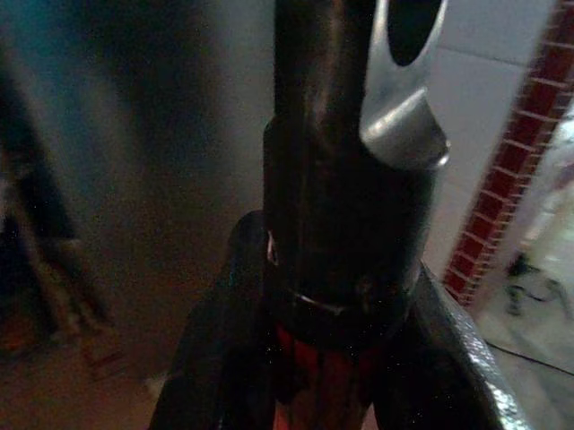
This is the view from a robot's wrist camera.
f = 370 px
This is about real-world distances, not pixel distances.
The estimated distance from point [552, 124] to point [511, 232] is 20.0 centimetres.
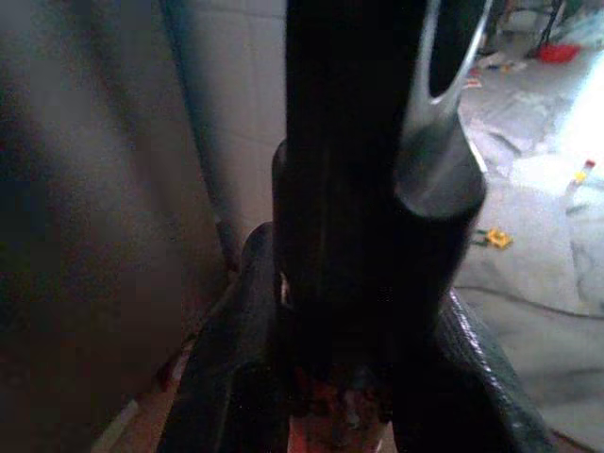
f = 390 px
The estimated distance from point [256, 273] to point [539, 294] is 120.3 centimetres.
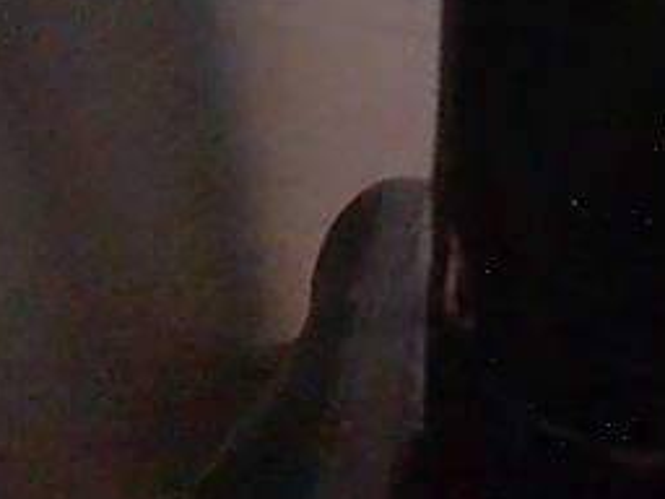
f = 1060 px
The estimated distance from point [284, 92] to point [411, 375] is 83.3 centimetres.
